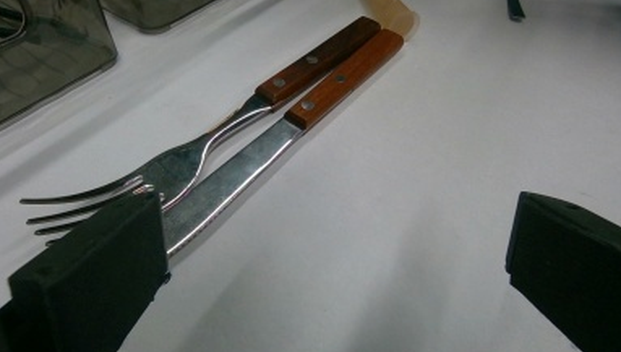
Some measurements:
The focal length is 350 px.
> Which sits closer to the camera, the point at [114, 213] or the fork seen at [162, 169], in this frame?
the point at [114, 213]
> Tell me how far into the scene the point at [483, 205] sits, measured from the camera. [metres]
0.152m
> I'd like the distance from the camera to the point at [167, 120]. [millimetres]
160mm
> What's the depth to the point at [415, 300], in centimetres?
12.3cm
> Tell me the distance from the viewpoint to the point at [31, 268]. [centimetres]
5.4cm
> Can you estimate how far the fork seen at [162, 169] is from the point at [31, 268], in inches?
3.6in
